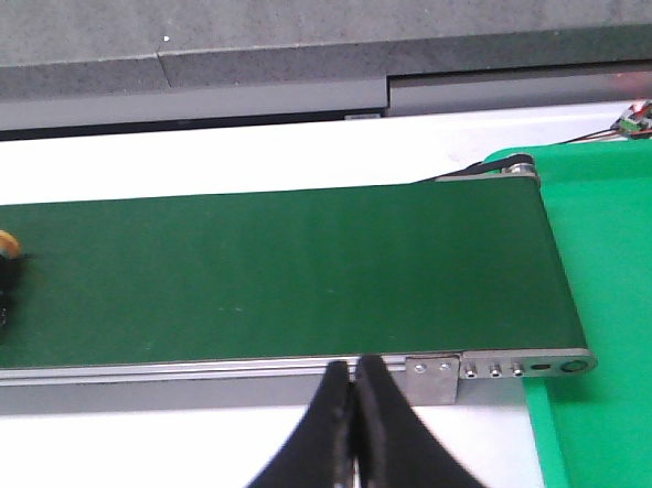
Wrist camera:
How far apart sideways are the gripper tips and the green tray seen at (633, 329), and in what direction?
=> 20.4cm to the right
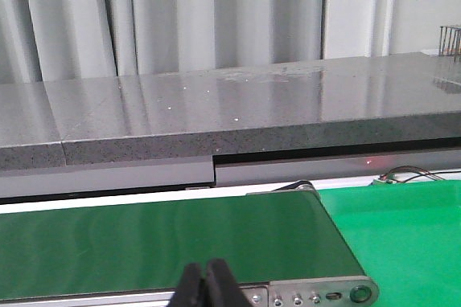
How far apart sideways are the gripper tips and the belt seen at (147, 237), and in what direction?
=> 5.5cm to the left
